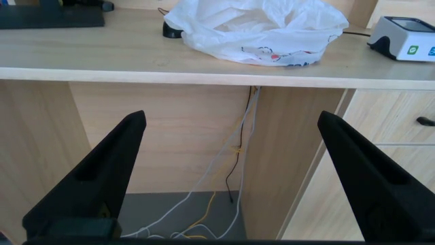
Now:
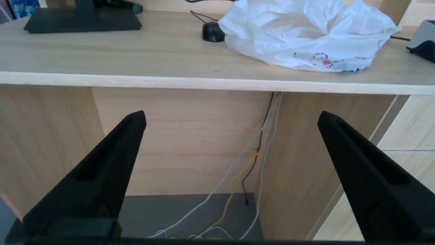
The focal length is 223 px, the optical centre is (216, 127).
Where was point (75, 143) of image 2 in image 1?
[50, 139]
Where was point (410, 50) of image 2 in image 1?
[371, 45]
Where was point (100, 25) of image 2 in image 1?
[63, 22]
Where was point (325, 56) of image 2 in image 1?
[269, 50]
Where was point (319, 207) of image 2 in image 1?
[288, 204]
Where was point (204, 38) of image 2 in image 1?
[164, 34]
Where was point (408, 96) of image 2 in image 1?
[355, 90]
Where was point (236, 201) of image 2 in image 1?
[220, 199]
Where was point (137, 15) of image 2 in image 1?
[106, 13]
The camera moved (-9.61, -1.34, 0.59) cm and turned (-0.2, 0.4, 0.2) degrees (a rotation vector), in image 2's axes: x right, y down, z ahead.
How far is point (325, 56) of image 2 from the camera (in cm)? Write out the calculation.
In image 1: (269, 50)
Lens distortion: small
Without the rotation = (269, 50) rotated by (0.2, -0.4, -0.2) degrees = (267, 49)
Disparity in x = 267 - 325 = -58 px
Pixels from centre = 267 - 216 = 51 px
Depth = (focal length * move right - pixels from centre * move ahead) / disparity = (223 * (-9.61) - 51 * 0.59) / (-58) = (-2143.03 - 30.09) / (-58) = -2173.12 / (-58) = 37.5 cm
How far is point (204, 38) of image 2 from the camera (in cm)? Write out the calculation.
In image 1: (164, 34)
Lens distortion: small
Without the rotation = (164, 34) rotated by (0.2, -0.4, -0.2) degrees = (162, 33)
Disparity in x = 162 - 204 = -42 px
Pixels from centre = 162 - 216 = -54 px
Depth = (focal length * move right - pixels from centre * move ahead) / disparity = (223 * (-9.61) - (-54) * 0.59) / (-42) = (-2143.03 - (-31.86)) / (-42) = -2111.17 / (-42) = 50.3 cm
